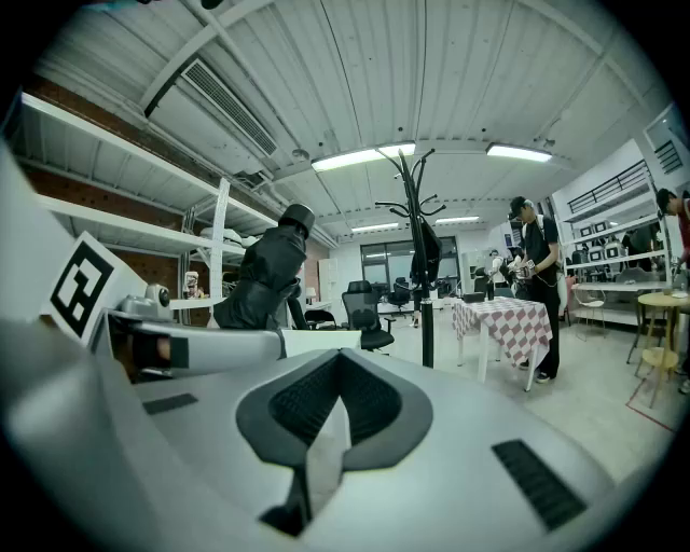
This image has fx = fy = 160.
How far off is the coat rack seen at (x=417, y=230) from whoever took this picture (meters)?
Roughly 0.667 m
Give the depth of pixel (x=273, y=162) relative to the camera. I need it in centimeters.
Roughly 205.3 cm
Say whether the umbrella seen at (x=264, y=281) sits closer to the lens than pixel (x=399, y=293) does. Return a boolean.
True
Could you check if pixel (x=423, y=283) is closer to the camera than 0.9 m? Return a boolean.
True
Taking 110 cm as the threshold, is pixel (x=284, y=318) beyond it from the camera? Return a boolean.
True
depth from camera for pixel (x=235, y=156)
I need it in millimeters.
Roughly 1415 mm
